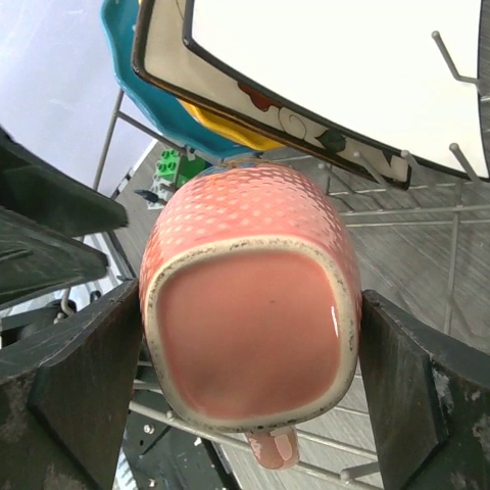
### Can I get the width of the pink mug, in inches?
2.4 inches.

